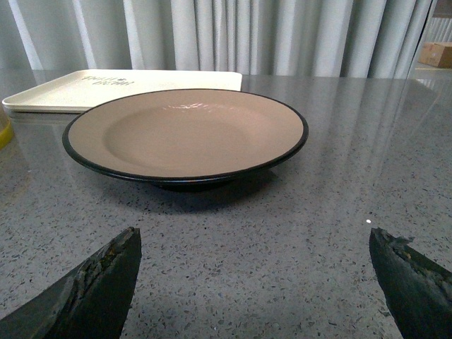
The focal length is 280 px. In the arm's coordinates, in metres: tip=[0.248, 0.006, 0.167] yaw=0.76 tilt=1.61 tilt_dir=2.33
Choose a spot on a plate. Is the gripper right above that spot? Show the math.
Plate: pixel (188, 130)
Where the gripper would land: below the image
Gap right in the image ≈ -0.054 m
Gap up in the image ≈ 0.231 m
Image right, in the arm's axes = (cos(yaw), sin(yaw)) = (cos(0.76), sin(0.76)) = (0.725, 0.689)
Image up, in the arm's axes = (-sin(yaw), cos(yaw)) = (-0.689, 0.725)
Move = gap right × image right + gap up × image up = -0.054 × (0.725, 0.689) + 0.231 × (-0.689, 0.725) = (-0.198, 0.130) m
New position = tip + move = (0.248, 0.006) + (-0.198, 0.130) = (0.050, 0.136) m
Distance to move = √((-0.198)² + 0.130²) = 0.237 m
Lined up (within 0.02 m)? 0.237 ≥ 0.02, so no
